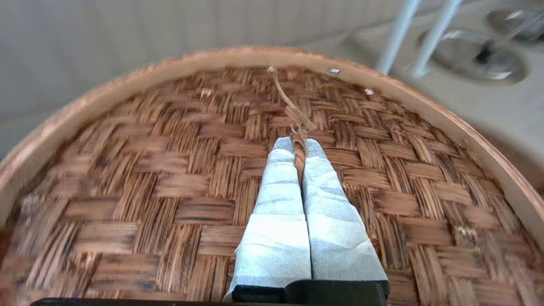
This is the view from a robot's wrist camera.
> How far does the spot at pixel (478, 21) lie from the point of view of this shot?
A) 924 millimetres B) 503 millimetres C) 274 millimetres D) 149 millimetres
A) 924 millimetres
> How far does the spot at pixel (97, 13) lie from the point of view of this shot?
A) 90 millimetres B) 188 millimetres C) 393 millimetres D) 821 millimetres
C) 393 millimetres
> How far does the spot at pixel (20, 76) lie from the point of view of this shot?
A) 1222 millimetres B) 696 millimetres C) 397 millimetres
C) 397 millimetres
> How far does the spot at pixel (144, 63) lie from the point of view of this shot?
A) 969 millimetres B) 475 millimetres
B) 475 millimetres
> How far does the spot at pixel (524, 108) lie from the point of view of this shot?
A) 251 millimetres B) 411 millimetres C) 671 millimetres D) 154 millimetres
C) 671 millimetres
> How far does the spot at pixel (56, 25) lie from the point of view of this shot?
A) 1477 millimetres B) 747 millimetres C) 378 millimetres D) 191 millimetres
C) 378 millimetres
